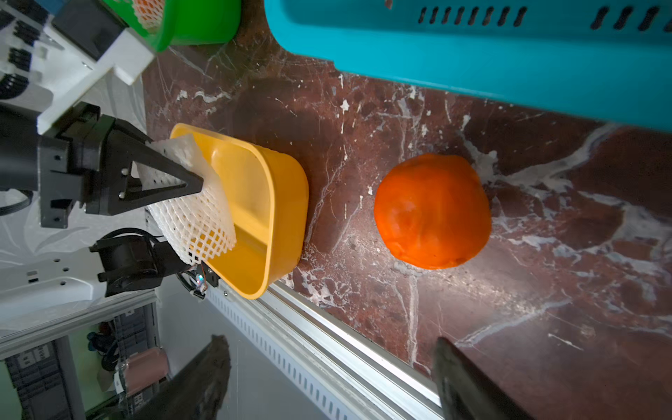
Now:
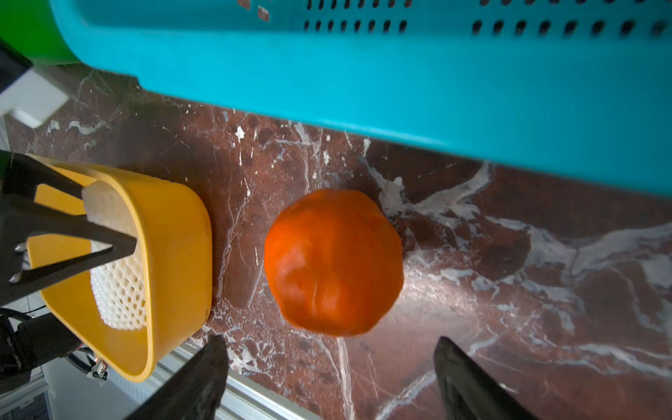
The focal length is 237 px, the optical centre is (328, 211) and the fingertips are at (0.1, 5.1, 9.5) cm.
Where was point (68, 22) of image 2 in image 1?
[276, 21]
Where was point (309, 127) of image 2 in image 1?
[413, 103]
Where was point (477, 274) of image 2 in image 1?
[560, 242]
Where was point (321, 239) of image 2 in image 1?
[432, 189]
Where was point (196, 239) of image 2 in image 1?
[300, 193]
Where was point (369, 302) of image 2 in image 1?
[462, 241]
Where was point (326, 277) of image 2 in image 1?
[431, 216]
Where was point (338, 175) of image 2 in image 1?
[433, 146]
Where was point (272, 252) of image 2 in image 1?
[385, 196]
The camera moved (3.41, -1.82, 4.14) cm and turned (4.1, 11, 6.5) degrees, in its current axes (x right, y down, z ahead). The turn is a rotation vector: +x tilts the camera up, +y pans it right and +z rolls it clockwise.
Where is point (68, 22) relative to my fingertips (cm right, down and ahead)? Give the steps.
Match in image 1: (276, 21)
Lens distortion: small
Corrected for the turn = (276, 21) rotated by (-4.1, -11, -6.5) degrees = (209, 45)
Disparity in x = 209 − 68 = 141 px
Pixels from centre = 209 − 328 = -119 px
Depth = (focal length × move right − pixels from centre × move ahead) ÷ disparity = (237 × 3.41 − (-119) × 4.14) ÷ 141 = (808.17 − (-492.66)) ÷ 141 = 1300.83 ÷ 141 = 9.2 cm
Right of the camera ≈ -10.2 cm
Down from the camera ≈ -6.9 cm
Offset = (right, down, depth) − fingertips = (-10.2, -6.9, 9.2) − (0.1, 5.1, 9.5) = (-10.3, -12.0, -0.3) cm
Would closing now pinch that exact spot? no
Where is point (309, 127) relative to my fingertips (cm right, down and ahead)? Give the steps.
Match in image 1: (413, 103)
Lens distortion: small
Corrected for the turn = (413, 103) rotated by (-4.1, -11, -6.5) degrees = (352, 121)
Disparity in x = 352 − 309 = 43 px
Pixels from centre = 352 − 328 = 24 px
Depth = (focal length × move right − pixels from centre × move ahead) ÷ disparity = (237 × 3.41 − 24 × 4.14) ÷ 43 = (808.17 − 99.36) ÷ 43 = 708.81 ÷ 43 = 16.5 cm
Right of the camera ≈ -1.3 cm
Down from the camera ≈ -5.4 cm
Offset = (right, down, depth) − fingertips = (-1.3, -5.4, 16.5) − (0.1, 5.1, 9.5) = (-1.4, -10.5, 7.0) cm
Would closing now pinch that exact spot? no
